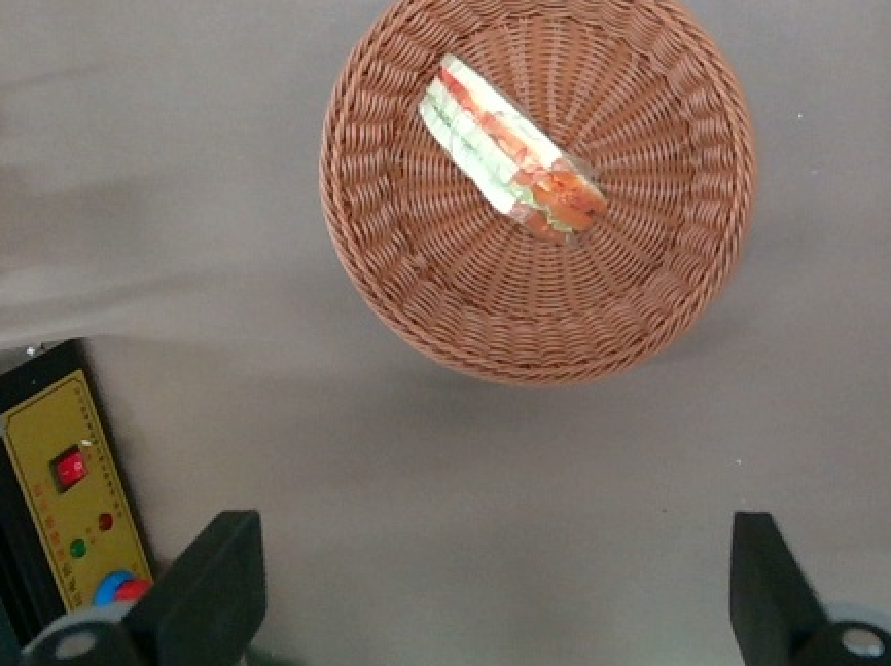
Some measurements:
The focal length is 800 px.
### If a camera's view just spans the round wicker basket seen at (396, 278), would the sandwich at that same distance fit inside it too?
yes

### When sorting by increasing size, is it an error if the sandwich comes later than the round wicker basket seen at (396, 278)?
yes

